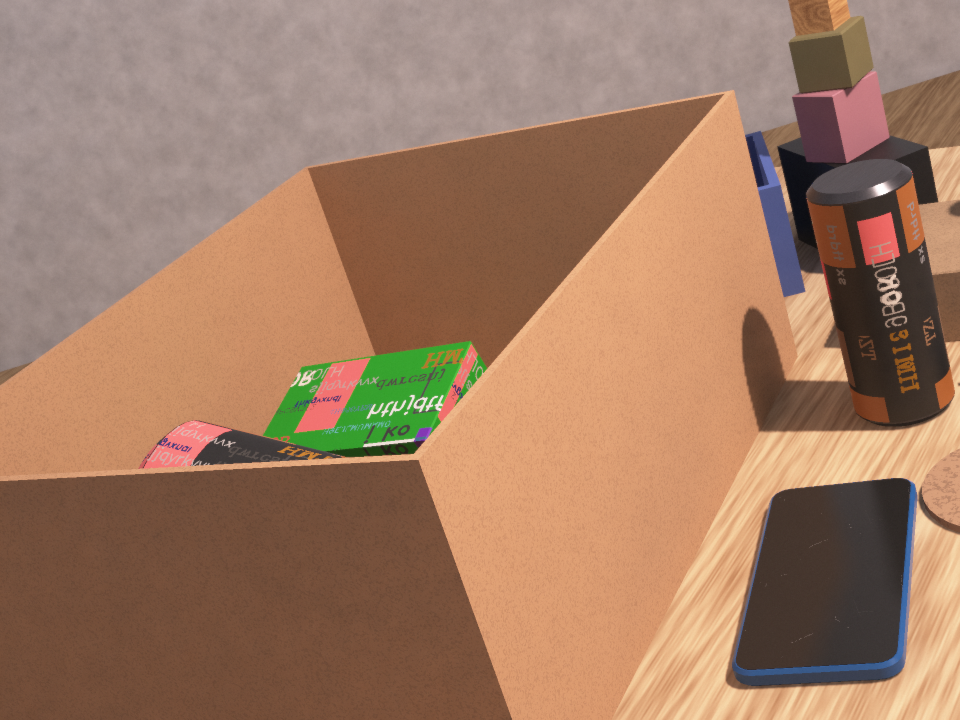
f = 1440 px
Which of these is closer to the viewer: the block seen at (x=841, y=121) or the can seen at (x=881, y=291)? the can
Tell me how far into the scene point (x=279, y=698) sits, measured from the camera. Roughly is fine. approx. 23 in
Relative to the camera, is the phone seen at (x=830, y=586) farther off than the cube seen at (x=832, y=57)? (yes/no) no
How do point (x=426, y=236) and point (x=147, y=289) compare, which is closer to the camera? point (x=147, y=289)
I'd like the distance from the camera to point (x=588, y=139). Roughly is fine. approx. 34 in
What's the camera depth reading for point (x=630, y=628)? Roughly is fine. approx. 25 in
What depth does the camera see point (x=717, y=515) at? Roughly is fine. approx. 29 in
